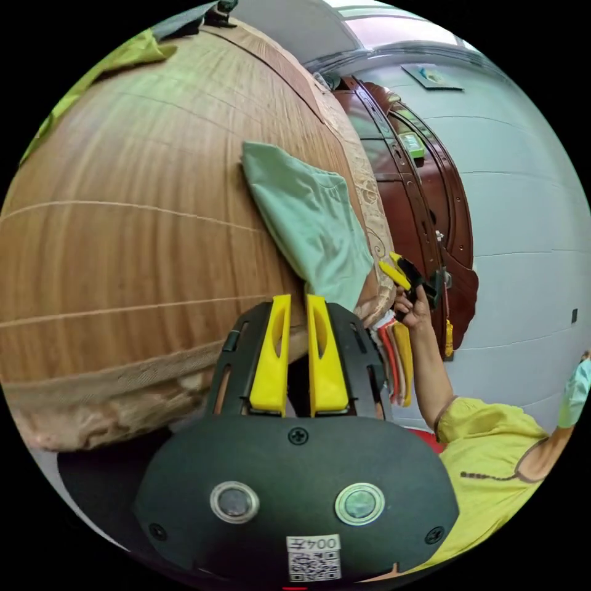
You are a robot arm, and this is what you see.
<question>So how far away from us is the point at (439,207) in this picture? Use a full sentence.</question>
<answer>The point at (439,207) lies at roughly 55 inches from the camera.</answer>
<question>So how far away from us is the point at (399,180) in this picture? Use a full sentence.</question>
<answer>The point at (399,180) lies at roughly 53 inches from the camera.</answer>
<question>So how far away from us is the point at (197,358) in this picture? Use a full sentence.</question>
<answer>The point at (197,358) lies at roughly 7 inches from the camera.</answer>
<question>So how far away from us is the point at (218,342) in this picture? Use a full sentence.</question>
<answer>The point at (218,342) lies at roughly 8 inches from the camera.</answer>
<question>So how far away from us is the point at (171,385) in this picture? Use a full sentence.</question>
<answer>The point at (171,385) lies at roughly 6 inches from the camera.</answer>
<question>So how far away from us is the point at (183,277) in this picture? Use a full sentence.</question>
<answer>The point at (183,277) lies at roughly 7 inches from the camera.</answer>
